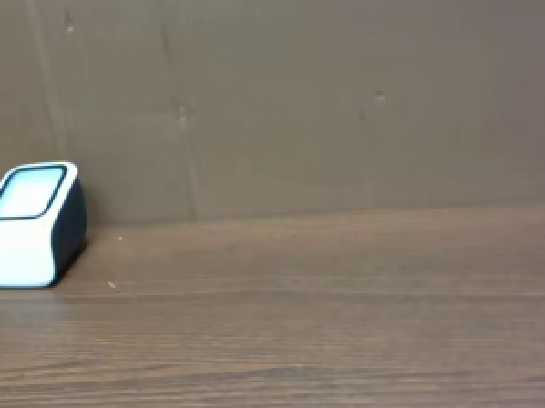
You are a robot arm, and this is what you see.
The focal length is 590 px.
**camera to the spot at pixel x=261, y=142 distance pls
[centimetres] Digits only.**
62.5

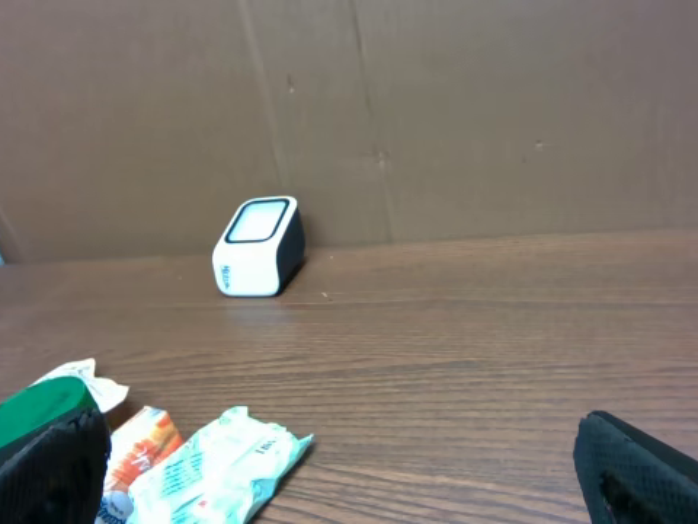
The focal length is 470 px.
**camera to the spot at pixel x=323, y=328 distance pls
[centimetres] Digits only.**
49.2

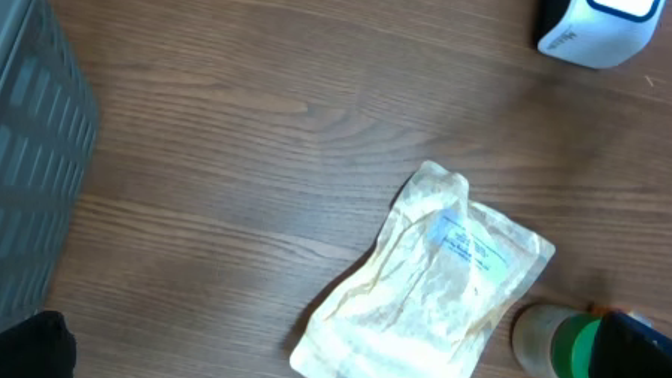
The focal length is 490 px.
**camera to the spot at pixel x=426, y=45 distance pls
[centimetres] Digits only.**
48.2

